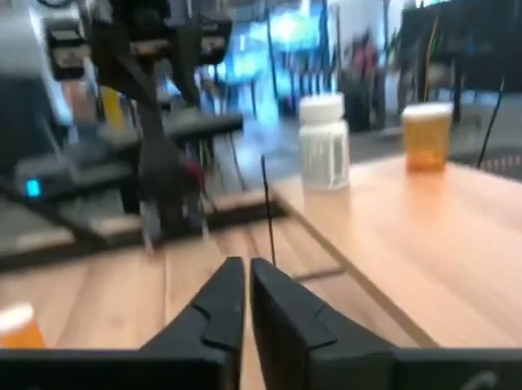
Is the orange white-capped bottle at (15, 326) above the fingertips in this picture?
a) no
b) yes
a
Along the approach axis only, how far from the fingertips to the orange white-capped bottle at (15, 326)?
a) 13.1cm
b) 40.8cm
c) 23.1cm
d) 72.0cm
c
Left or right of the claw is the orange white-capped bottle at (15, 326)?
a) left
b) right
a
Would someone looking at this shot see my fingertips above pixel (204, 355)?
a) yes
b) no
a
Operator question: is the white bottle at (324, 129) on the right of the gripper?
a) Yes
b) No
a
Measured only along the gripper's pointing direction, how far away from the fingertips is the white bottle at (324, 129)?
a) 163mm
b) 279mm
b
